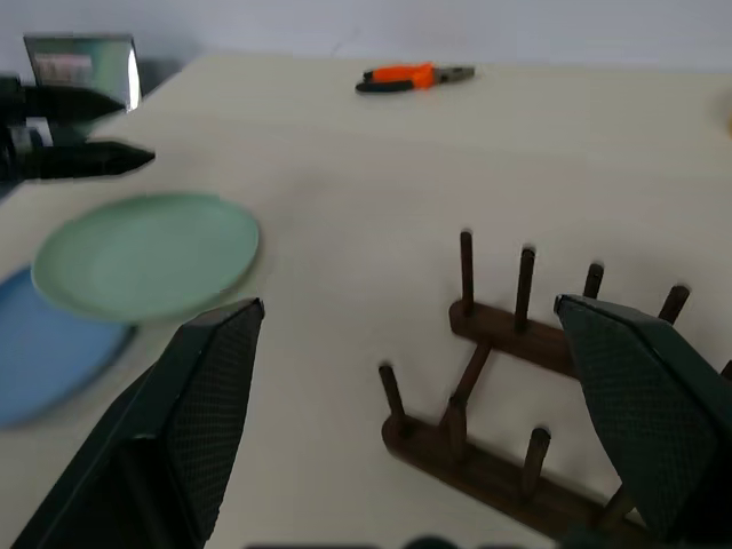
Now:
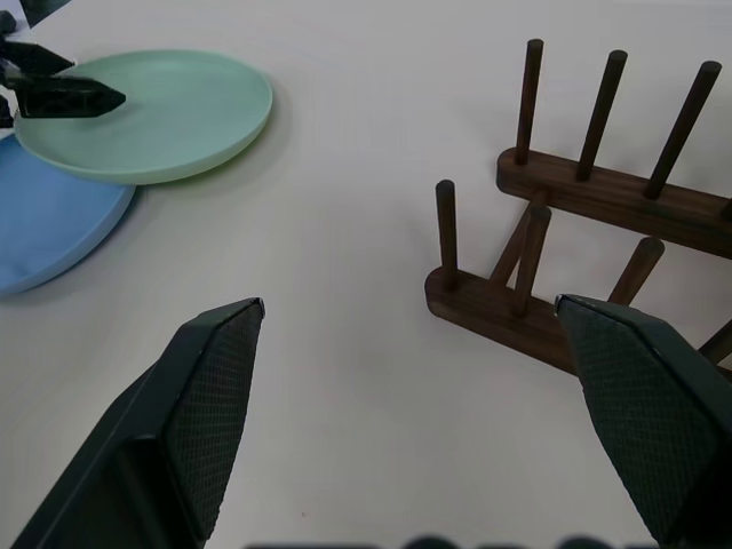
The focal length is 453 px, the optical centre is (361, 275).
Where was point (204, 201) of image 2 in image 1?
hidden
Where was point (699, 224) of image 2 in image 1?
hidden
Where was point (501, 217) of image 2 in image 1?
[453, 359]
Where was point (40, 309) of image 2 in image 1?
[35, 441]
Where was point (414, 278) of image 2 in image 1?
[375, 419]
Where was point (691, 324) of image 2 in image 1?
hidden
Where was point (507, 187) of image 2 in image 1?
[458, 330]
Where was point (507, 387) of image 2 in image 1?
[454, 528]
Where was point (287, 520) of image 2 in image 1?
out of view
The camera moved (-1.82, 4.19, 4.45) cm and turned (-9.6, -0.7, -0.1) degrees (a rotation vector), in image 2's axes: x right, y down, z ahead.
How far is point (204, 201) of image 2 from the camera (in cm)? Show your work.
Match in image 1: hidden, so can't triangulate
Depth ≈ 32.8 cm
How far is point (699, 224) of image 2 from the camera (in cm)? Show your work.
Match in image 1: hidden, so can't triangulate
Depth ≈ 23.6 cm
